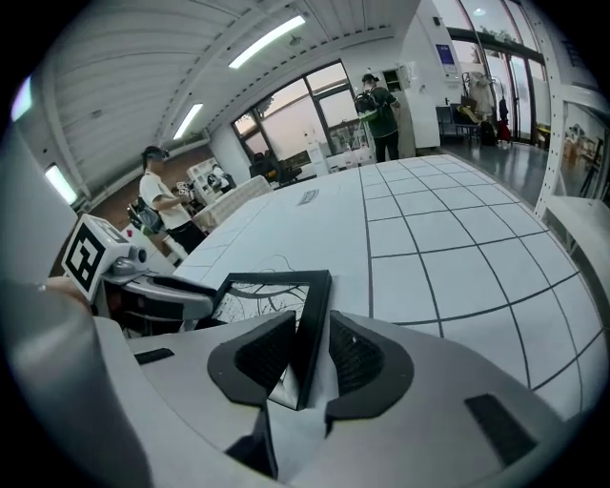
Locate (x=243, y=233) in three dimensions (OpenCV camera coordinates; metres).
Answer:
(-0.172, -0.025, 0.338)

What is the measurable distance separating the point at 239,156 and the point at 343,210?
16.821 ft

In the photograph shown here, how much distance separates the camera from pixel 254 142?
3.710 metres

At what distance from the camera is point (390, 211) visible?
20.2 cm

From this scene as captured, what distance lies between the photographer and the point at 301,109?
2807mm

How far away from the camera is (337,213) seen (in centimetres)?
24.7

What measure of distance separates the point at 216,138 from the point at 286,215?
18.280 feet

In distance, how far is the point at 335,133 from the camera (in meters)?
3.045

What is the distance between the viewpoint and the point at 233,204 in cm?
136.9

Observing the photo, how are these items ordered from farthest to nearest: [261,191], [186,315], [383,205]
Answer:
[261,191]
[383,205]
[186,315]

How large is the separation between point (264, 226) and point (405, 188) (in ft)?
1.007

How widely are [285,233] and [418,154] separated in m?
3.381

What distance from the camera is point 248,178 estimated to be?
14.373 ft

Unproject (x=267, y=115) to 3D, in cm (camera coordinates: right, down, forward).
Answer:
(-124.4, -347.7, 308.6)

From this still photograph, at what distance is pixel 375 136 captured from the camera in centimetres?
185.5

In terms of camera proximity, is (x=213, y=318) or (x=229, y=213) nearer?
(x=213, y=318)

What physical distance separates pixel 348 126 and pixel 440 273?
3.991 m

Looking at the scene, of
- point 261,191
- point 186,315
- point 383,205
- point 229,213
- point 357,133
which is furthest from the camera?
point 357,133

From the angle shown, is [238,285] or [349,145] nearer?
[238,285]

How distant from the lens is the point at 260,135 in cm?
353.3

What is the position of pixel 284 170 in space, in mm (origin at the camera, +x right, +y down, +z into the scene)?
(-697, -1791, 3285)

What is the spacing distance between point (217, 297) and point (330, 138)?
407.5 cm

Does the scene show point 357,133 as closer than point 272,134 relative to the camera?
Yes
